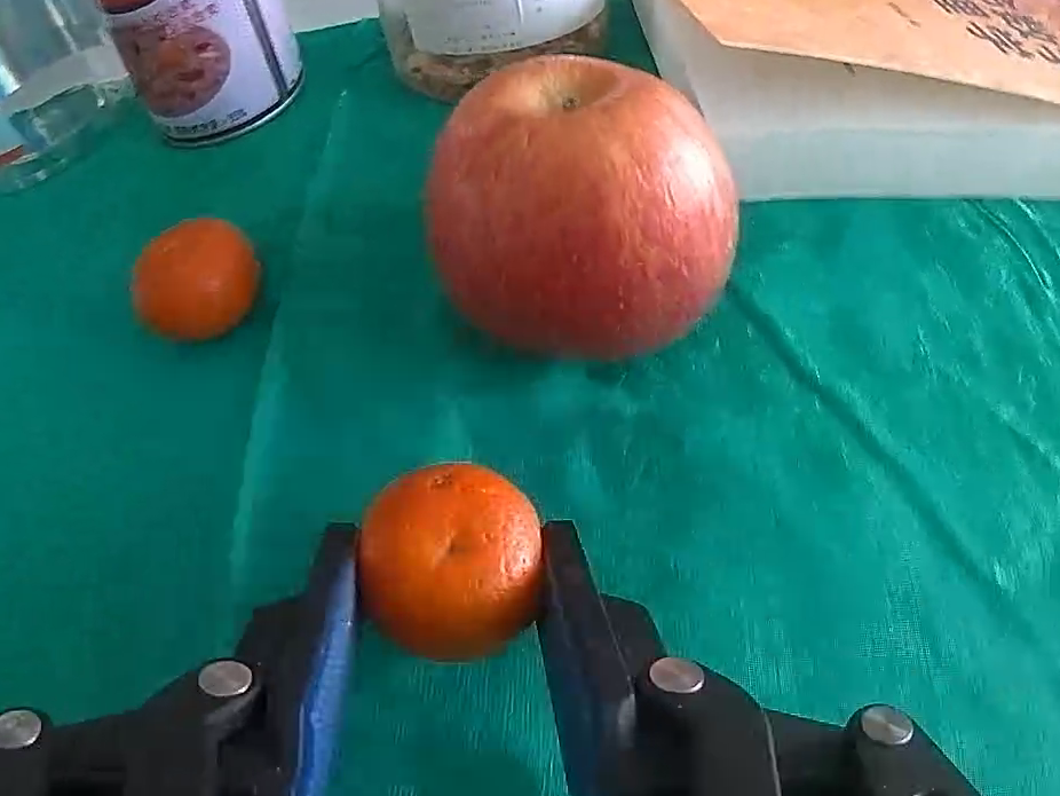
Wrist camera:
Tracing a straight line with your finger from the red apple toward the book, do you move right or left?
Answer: right
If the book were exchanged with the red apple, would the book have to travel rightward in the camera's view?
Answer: no
